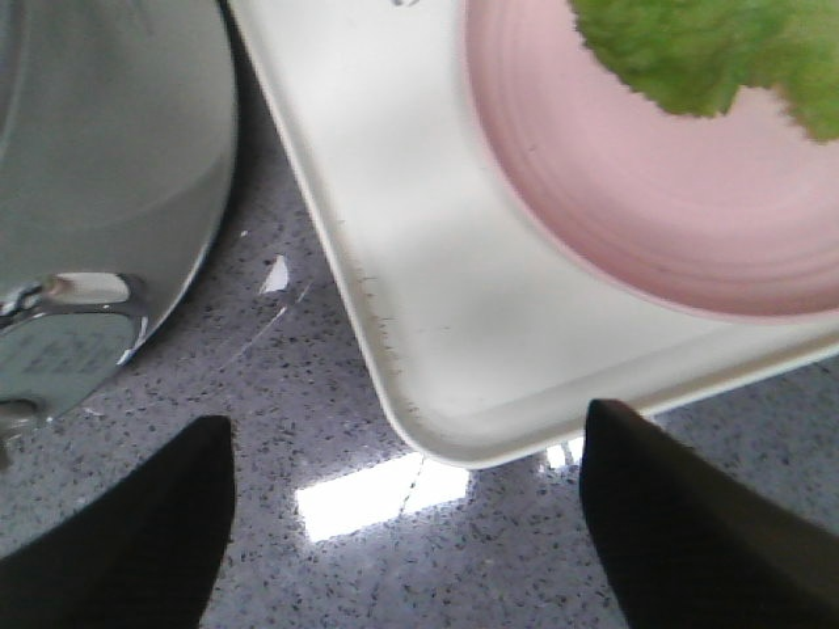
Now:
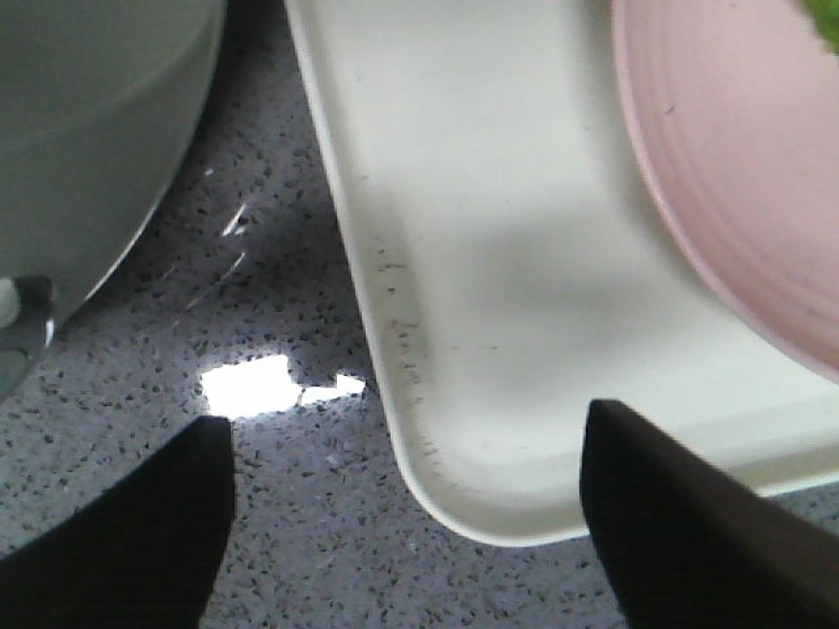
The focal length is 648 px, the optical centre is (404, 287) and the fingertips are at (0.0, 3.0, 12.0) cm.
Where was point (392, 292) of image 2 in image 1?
[370, 296]
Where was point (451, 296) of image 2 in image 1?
[413, 296]
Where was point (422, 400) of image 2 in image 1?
[402, 371]
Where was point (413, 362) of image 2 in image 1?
[392, 344]
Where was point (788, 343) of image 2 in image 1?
[655, 297]
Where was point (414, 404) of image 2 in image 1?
[396, 374]
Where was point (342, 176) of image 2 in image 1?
[325, 221]
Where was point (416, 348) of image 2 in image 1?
[393, 335]
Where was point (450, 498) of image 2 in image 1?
[431, 441]
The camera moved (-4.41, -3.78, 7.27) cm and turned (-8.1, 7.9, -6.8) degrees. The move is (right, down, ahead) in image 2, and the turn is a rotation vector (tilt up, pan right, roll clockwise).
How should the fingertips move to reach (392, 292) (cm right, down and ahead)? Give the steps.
Same point in image 1: (370, 296)
Lens distortion: small
With the camera's turn undone = (370, 296) rotated by (8.1, -7.9, 6.8) degrees = (283, 194)
Disparity in x = 283 − 392 = -109 px
Pixels from centre = 283 − 404 = -121 px
Depth = (focal length × move right − pixels from centre × move ahead) ÷ disparity = (648 × (-4.41) − (-121) × 7.27) ÷ (-109) = (-2857.68 − (-879.67)) ÷ (-109) = -1978.01 ÷ (-109) = 18.1 cm
Right of the camera = (x − centre x) × depth ÷ focal length = (392 − 404) × 18.1 ÷ 648 = -0.3 cm
Down from the camera = (y − centre y) × depth ÷ focal length = (292 − 287) × 18.1 ÷ 648 = 0.1 cm
Offset = (right, down, depth) − fingertips = (-0.3, 0.1, 18.1) − (0.0, 3.0, 12.0) = (-0.3, -2.9, 6.1) cm
Between the fingers? no
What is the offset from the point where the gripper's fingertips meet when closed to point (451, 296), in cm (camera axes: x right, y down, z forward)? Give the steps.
Same point in image 1: (413, 296)
Lens distortion: small
With the camera's turn undone = (413, 296) rotated by (8.1, -7.9, 6.8) degrees = (327, 199)
Disparity in x = 327 − 451 = -124 px
Pixels from centre = 327 − 404 = -77 px
Depth = (focal length × move right − pixels from centre × move ahead) ÷ disparity = (648 × (-4.41) − (-77) × 7.27) ÷ (-124) = (-2857.68 − (-559.79)) ÷ (-124) = -2297.89 ÷ (-124) = 18.5 cm
Right of the camera = (x − centre x) × depth ÷ focal length = (451 − 404) × 18.5 ÷ 648 = 1.3 cm
Down from the camera = (y − centre y) × depth ÷ focal length = (296 − 287) × 18.5 ÷ 648 = 0.3 cm
Offset = (right, down, depth) − fingertips = (1.3, 0.3, 18.5) − (0.0, 3.0, 12.0) = (1.3, -2.7, 6.5) cm
Between the fingers? no
